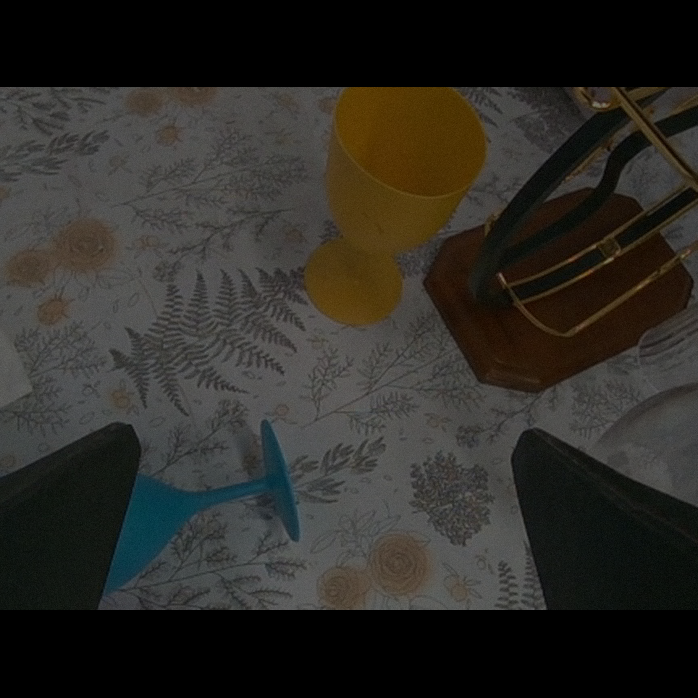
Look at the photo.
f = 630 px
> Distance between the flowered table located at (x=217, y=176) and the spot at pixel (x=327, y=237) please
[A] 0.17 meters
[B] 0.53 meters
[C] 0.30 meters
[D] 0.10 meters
[D]
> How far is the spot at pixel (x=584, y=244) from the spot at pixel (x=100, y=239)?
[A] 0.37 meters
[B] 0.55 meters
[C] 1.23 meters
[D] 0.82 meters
[A]
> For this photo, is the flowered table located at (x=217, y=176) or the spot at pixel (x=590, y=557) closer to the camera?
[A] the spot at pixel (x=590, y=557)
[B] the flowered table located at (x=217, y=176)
[A]
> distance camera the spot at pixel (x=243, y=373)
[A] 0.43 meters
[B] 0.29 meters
[A]
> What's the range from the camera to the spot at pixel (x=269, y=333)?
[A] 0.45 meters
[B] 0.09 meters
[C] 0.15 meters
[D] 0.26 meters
[A]
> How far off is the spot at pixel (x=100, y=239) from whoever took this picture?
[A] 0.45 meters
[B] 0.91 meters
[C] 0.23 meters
[A]
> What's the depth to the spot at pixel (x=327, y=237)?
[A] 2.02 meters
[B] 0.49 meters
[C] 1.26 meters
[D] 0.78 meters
[B]
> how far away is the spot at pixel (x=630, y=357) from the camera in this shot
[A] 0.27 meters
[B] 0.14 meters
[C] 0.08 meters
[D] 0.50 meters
[D]
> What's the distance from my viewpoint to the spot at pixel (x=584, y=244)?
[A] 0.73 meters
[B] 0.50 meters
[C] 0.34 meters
[B]
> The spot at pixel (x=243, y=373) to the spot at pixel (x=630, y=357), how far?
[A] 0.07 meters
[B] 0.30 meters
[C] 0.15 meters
[B]
